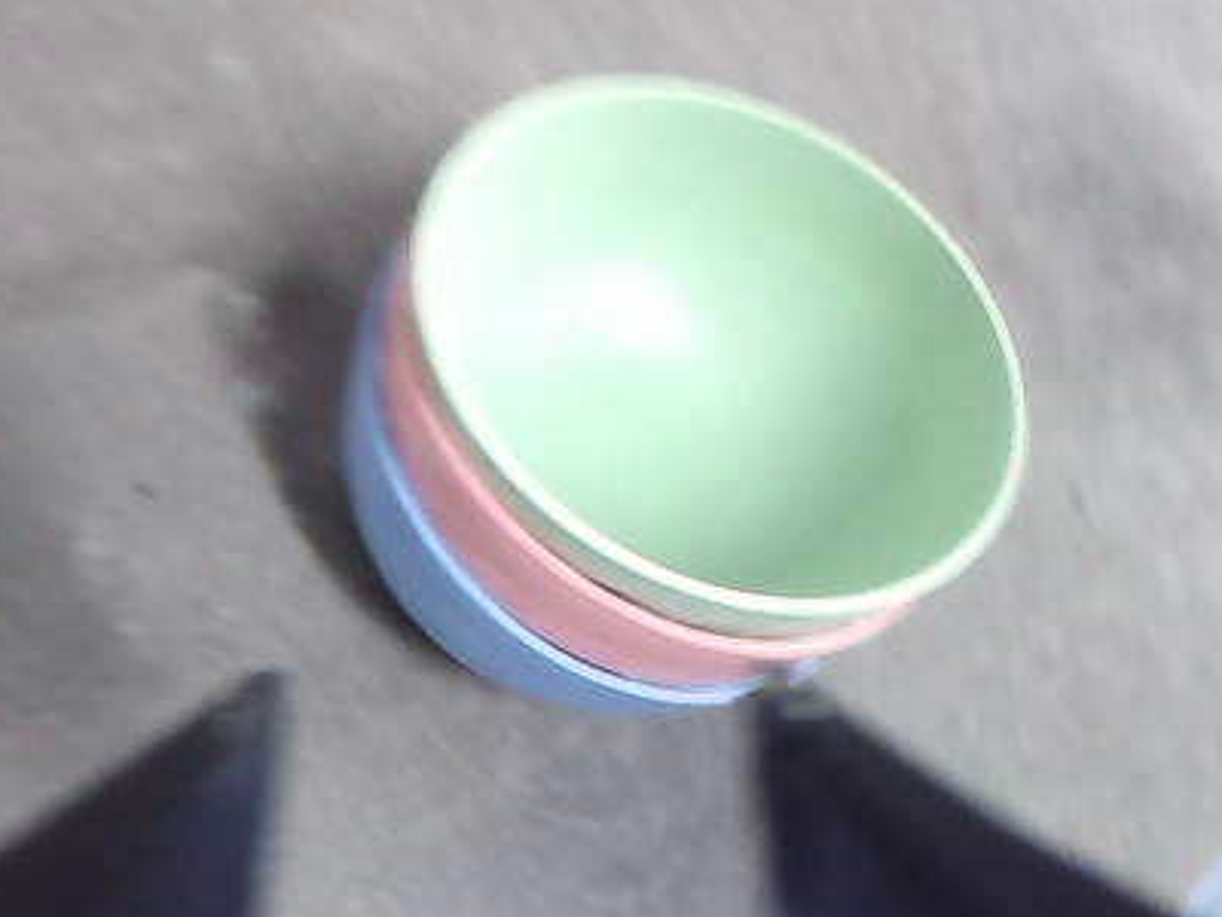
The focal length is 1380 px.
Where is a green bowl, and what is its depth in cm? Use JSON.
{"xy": [722, 362], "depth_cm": 41.2}
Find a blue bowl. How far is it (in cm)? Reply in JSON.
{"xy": [438, 591], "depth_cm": 31.9}
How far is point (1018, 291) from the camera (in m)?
0.572
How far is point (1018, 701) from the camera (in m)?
0.462
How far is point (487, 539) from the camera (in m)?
0.293
